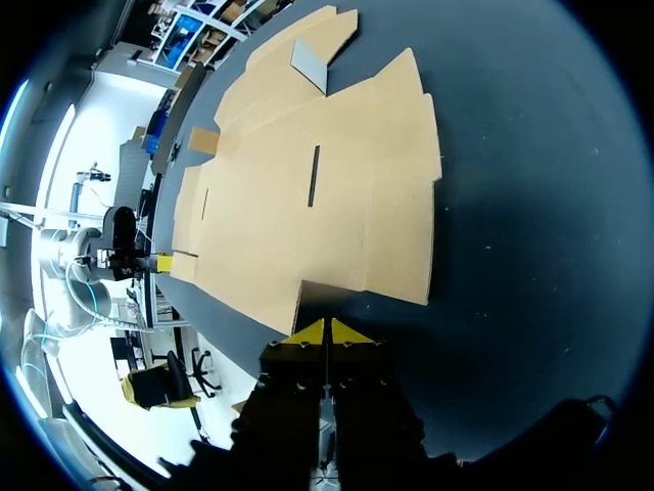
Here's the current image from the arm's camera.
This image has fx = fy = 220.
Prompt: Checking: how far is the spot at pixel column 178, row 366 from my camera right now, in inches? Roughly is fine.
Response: 60 inches

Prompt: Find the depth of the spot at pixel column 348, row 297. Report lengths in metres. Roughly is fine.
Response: 0.11 metres

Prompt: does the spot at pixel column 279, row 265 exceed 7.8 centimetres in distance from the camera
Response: Yes

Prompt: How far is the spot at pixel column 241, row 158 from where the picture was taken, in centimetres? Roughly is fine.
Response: 20 centimetres

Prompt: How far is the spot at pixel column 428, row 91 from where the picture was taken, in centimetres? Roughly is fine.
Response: 9 centimetres

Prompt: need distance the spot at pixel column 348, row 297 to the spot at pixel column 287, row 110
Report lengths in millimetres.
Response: 160 millimetres

